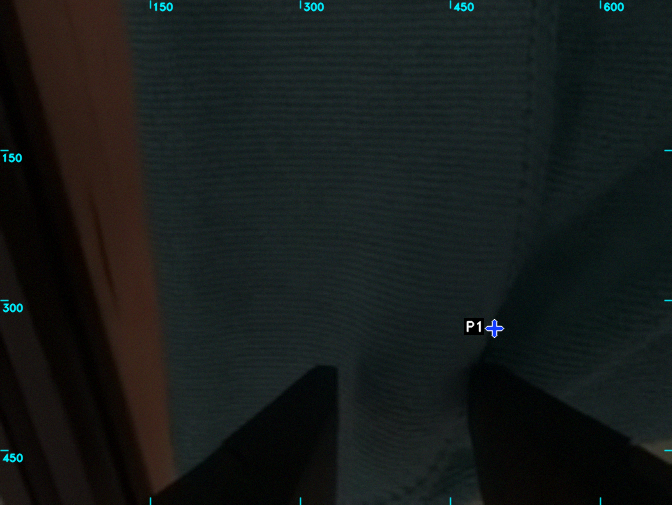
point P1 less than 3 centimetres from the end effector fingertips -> Yes.
